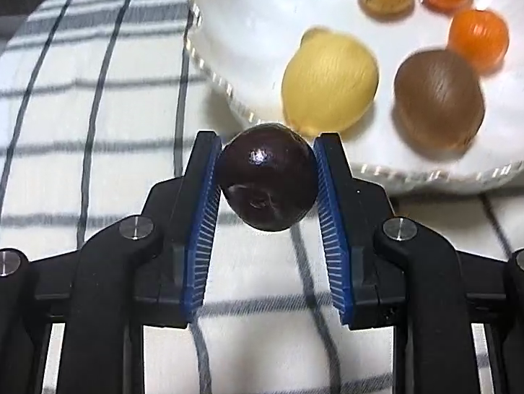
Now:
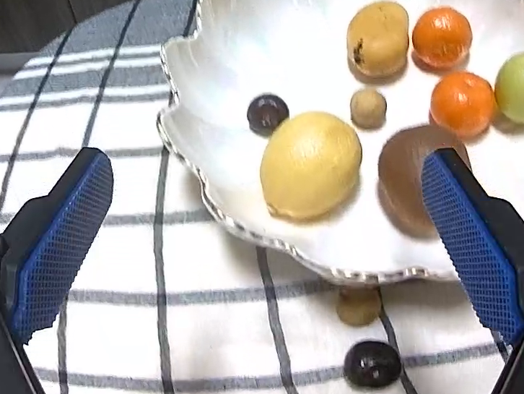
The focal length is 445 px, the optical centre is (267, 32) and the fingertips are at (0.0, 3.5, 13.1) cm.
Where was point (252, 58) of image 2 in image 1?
out of view
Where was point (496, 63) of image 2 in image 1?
[500, 4]
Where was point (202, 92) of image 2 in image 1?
[222, 20]
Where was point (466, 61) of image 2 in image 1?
[471, 1]
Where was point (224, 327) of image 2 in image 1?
[247, 247]
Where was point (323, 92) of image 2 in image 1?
[337, 23]
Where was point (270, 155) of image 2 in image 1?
[292, 71]
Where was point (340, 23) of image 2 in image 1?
out of view
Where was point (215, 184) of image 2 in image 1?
[240, 97]
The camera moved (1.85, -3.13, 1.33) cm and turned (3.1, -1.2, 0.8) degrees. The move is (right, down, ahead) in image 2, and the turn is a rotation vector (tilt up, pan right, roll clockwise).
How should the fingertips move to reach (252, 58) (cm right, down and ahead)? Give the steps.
Match in image 1: out of view, so can't triangulate
Depth ≈ 33.5 cm
Right of the camera = (x - centre x) * depth / focal length = (252 - 267) * 33.5 / 445 = -1.1 cm
Down from the camera = (y - centre y) * depth / focal length = (58 - 32) * 33.5 / 445 = 2.0 cm
From the fingertips = (right, down, depth) - fingertips = (-1.1, 2.0, 33.5) - (0.0, 3.5, 13.1) = (-1.1, -1.5, 20.4) cm
Between the fingers? no
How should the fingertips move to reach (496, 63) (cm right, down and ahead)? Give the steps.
Match in image 1: (500, 4)
Lens distortion: too large to triangulate
Depth ≈ 31.3 cm
Right of the camera ≈ 17.9 cm
Down from the camera ≈ 2.4 cm
From the fingertips = (right, down, depth) - fingertips = (17.9, 2.4, 31.3) - (0.0, 3.5, 13.1) = (17.9, -1.1, 18.2) cm
Between the fingers? no
